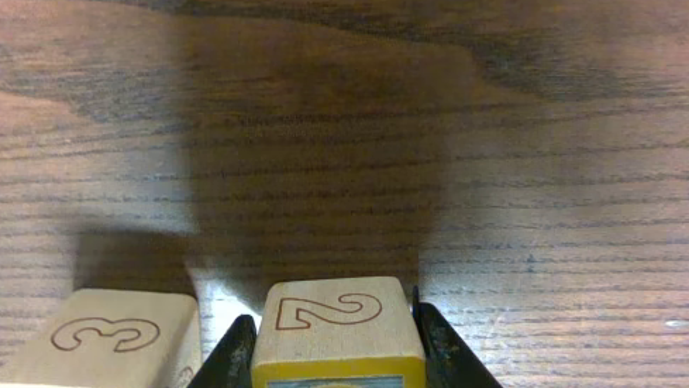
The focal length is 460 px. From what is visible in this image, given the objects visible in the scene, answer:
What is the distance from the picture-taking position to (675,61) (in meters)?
0.089

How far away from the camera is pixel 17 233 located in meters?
0.098

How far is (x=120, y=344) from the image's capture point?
0.275 feet

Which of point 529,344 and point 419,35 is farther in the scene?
point 529,344

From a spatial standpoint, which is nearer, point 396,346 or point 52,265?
point 396,346

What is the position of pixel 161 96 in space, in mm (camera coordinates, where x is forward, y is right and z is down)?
(89, -36, -19)

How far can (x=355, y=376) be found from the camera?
0.076 metres

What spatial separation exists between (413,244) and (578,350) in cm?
4.9

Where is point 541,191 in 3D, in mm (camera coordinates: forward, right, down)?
(97, 41, -1)

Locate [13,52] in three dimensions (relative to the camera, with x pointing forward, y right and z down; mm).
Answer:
(85, -65, -28)

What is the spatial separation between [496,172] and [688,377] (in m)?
0.072

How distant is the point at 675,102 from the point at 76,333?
0.125 m

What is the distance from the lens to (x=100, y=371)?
3.02 inches

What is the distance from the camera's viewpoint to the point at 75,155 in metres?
0.092

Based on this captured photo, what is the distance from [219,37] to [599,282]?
97 millimetres

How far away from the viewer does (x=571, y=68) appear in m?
0.089

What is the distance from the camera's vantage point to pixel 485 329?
0.108 m

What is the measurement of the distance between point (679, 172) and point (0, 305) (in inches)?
6.02

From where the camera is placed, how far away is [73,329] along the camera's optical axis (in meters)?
0.087
